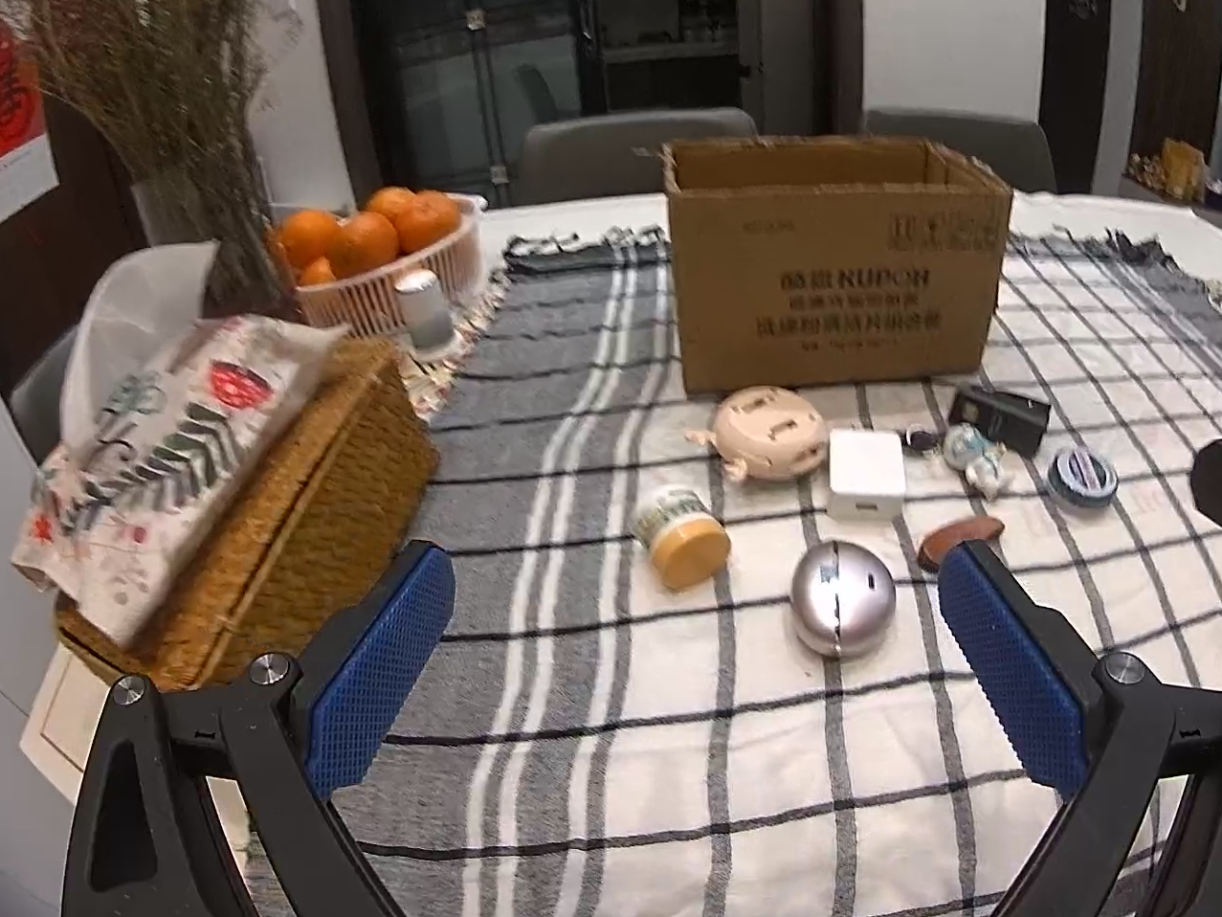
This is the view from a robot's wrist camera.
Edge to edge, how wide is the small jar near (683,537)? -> Maybe 3.6 centimetres.
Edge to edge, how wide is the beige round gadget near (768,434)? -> Maybe 6.6 centimetres.
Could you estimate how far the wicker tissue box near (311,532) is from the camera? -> Around 23.4 centimetres.
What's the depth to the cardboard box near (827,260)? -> Its depth is about 36.0 centimetres.
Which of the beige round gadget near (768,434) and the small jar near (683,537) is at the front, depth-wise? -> The small jar.
